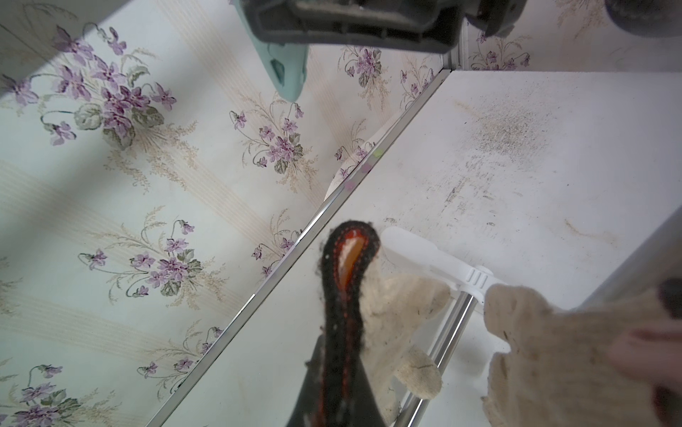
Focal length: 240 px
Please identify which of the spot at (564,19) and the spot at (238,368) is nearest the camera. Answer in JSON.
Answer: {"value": "spot at (238,368)"}
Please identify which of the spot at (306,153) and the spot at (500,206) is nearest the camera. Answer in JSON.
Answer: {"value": "spot at (500,206)"}
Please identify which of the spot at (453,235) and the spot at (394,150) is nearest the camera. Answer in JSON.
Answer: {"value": "spot at (453,235)"}
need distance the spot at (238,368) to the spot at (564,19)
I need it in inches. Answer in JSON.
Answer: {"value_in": 29.0}
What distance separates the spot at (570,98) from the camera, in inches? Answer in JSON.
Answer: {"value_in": 14.1}
